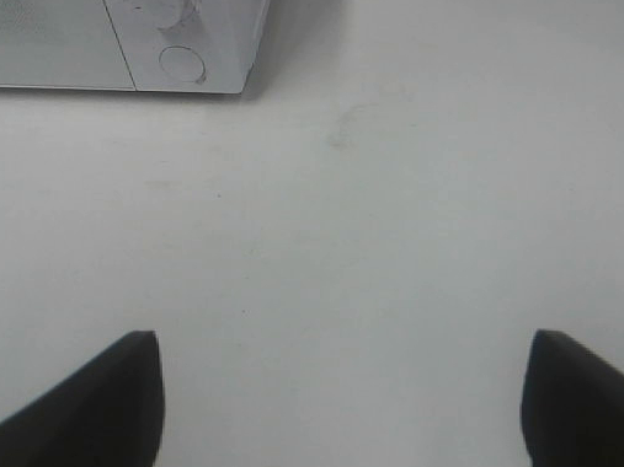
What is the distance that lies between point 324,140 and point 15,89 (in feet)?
0.943

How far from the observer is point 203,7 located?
0.457m

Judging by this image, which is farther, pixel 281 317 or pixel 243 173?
pixel 243 173

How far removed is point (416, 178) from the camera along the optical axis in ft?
1.540

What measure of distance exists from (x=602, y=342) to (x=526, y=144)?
0.177m

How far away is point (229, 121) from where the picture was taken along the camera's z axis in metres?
0.523

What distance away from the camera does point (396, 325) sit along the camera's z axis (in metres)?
0.392

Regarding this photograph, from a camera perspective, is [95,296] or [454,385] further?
[95,296]

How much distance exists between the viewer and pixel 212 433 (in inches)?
14.16

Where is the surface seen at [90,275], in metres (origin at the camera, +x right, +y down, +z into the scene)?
(-0.152, 0.029, 0.434)

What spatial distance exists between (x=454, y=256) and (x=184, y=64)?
0.265 m

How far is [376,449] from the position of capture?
34.6 centimetres

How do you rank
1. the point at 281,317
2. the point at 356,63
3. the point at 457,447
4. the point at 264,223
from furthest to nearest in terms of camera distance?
the point at 356,63, the point at 264,223, the point at 281,317, the point at 457,447

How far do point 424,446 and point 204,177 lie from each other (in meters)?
0.259

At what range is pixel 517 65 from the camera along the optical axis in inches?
21.58

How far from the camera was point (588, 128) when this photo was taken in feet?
1.615

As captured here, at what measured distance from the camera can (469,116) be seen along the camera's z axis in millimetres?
510

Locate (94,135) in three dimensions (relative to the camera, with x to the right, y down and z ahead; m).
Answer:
(-0.181, -0.082, 0.522)

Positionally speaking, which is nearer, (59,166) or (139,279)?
(139,279)

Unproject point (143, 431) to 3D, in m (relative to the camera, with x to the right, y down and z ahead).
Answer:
(-0.030, 0.036, 0.115)

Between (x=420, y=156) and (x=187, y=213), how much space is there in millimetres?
186

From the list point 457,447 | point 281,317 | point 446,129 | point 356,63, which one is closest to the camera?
point 457,447

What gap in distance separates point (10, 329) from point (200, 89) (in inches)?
9.28
